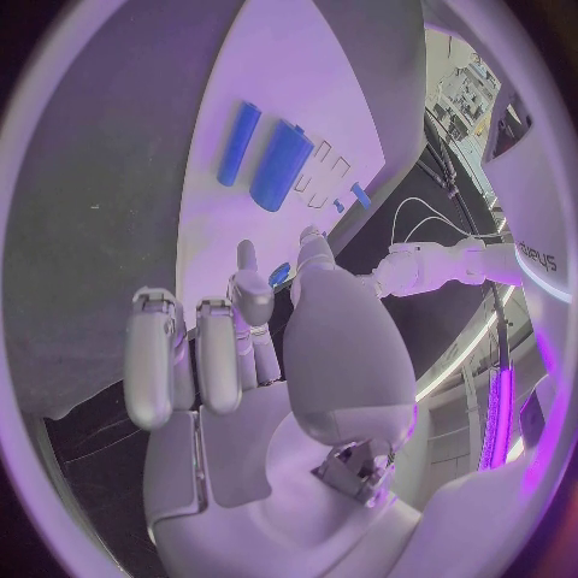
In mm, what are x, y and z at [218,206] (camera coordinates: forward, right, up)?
(137, -60, 61)

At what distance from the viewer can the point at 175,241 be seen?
5.22 inches

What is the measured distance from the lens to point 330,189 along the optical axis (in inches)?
8.06

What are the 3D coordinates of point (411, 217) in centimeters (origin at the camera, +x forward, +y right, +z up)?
(56.6, 56.8, 25.3)

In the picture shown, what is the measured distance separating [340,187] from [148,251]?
11.08 inches

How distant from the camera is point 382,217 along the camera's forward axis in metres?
0.639

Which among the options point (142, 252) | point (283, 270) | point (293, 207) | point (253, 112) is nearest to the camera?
point (253, 112)

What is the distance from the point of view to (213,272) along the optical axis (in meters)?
0.211

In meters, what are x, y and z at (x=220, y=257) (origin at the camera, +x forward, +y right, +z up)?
(0.199, -0.080, 0.032)

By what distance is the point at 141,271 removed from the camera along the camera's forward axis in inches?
4.86

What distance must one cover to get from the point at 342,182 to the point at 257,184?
0.595 ft

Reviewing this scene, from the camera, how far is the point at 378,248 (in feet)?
2.204

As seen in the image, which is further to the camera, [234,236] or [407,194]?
[407,194]

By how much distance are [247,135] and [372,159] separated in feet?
0.918

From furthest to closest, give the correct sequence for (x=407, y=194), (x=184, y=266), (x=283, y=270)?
(x=407, y=194)
(x=283, y=270)
(x=184, y=266)

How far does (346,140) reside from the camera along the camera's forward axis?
16.8 cm

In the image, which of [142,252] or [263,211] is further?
[263,211]

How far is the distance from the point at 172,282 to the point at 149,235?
0.227ft

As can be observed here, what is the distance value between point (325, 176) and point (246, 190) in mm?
102

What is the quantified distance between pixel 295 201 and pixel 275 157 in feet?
0.335

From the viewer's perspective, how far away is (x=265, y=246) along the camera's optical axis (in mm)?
256

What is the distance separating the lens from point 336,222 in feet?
1.266
